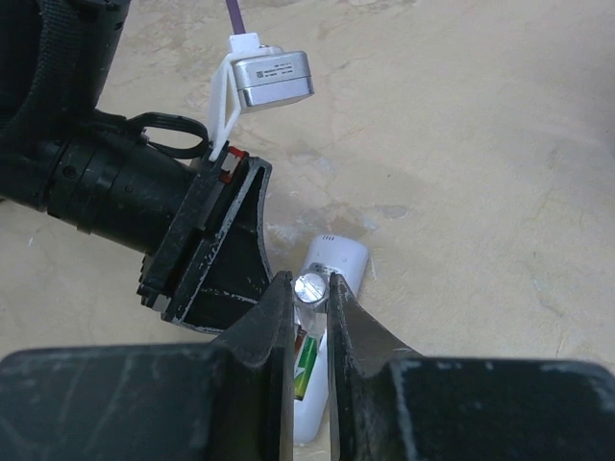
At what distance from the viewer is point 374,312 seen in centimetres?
27.1

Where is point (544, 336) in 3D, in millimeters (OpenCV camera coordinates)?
(150, 66, 245)

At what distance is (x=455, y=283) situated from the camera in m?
0.271

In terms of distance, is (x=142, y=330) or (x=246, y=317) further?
(x=142, y=330)

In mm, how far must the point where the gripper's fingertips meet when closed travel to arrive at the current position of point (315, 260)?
126

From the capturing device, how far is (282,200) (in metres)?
0.329

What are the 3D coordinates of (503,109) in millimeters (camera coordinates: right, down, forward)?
(171, -115, 340)

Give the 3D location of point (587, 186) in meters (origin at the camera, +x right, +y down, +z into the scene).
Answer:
(0.213, -0.039, 0.292)

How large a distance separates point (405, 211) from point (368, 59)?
194 mm

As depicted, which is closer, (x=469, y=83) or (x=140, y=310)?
(x=140, y=310)

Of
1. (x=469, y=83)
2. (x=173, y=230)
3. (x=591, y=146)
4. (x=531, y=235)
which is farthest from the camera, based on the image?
(x=469, y=83)

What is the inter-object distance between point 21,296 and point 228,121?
10.80 inches

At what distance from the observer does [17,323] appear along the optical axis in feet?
1.016

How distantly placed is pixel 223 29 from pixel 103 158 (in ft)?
1.207

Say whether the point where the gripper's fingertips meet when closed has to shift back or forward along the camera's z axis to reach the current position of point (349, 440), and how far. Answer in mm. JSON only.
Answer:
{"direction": "back", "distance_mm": 82}

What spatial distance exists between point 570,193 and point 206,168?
27.4 cm

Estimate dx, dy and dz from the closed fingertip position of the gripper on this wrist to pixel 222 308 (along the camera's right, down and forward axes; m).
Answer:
(-0.049, 0.022, 0.057)

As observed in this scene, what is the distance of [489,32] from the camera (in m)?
0.392

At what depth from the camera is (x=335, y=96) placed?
380mm

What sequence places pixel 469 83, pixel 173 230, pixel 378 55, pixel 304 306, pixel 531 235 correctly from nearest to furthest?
1. pixel 304 306
2. pixel 173 230
3. pixel 531 235
4. pixel 469 83
5. pixel 378 55

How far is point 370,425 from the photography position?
54 millimetres

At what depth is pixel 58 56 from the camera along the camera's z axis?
14.0cm

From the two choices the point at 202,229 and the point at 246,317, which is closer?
the point at 246,317

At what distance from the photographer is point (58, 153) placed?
0.543ft

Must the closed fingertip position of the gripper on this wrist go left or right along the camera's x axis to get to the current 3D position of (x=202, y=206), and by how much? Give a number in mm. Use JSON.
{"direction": "left", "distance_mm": 53}

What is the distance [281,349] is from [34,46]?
14.3cm

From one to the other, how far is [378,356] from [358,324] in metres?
0.021
